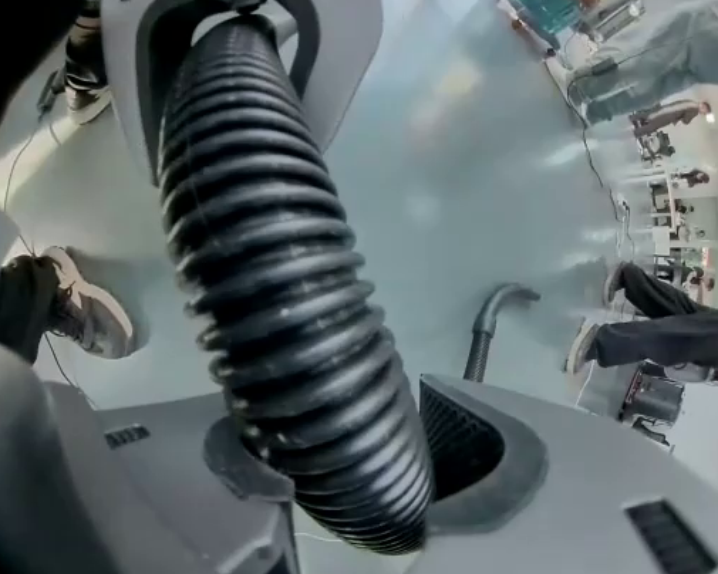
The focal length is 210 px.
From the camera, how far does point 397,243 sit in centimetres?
42.0

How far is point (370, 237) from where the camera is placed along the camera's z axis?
0.404 metres

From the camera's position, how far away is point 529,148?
49.6 centimetres

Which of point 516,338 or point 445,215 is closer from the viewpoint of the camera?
point 445,215

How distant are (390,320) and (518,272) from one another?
0.420m

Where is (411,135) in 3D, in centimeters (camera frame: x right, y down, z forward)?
(11.0, -32.9, 39.5)

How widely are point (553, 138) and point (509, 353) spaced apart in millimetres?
840

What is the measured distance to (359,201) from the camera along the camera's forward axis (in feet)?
1.276

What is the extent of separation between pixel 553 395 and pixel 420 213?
1.051 m

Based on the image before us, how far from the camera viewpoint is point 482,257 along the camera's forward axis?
48.3 centimetres

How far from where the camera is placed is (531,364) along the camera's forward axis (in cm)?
60.6

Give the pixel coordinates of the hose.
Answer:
(280, 272)

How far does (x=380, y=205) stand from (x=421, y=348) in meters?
0.325

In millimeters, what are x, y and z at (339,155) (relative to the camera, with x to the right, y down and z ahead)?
(-41, -248, 367)

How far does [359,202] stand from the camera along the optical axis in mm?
390

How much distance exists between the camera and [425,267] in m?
0.443

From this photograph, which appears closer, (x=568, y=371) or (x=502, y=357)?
(x=502, y=357)
